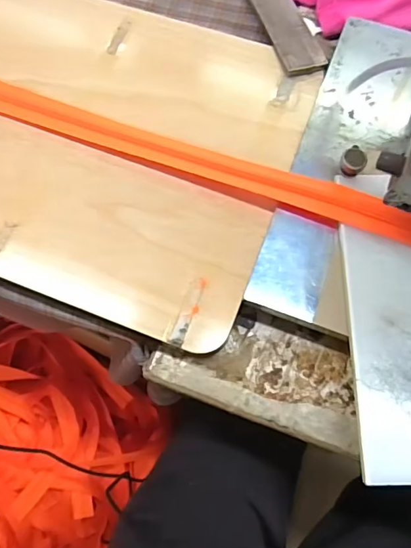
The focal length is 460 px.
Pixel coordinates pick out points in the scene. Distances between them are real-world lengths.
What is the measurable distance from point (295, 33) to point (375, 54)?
0.257 ft

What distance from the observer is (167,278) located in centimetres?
36.2

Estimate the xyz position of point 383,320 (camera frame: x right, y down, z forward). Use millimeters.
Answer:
(130, 34, 332)

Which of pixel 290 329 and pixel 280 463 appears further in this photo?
pixel 280 463

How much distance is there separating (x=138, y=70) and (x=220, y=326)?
10.36 inches

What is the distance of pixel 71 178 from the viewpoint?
391 millimetres

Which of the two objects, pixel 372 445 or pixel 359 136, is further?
pixel 359 136

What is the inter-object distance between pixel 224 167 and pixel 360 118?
0.13 metres

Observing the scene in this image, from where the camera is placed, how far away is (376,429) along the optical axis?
12.00 inches

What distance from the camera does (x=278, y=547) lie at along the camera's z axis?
0.50 meters

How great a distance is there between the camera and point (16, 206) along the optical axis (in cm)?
38.5

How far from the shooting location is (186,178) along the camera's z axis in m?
0.39

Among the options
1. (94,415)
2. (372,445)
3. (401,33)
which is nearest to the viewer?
(372,445)

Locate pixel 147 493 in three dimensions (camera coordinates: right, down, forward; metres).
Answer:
(-0.064, 0.242, 0.495)

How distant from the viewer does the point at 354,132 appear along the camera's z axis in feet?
1.32

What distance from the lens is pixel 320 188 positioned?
1.240 feet

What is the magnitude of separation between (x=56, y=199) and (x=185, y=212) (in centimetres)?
10.7

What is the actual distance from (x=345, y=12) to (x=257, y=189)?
0.23 metres

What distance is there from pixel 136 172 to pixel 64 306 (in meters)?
0.13

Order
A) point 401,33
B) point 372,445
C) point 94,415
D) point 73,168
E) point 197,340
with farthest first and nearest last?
point 94,415, point 401,33, point 73,168, point 197,340, point 372,445

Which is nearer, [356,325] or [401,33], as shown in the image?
[356,325]

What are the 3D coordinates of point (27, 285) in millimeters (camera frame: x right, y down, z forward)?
(-139, 9, 360)

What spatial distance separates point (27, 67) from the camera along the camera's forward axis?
442 mm
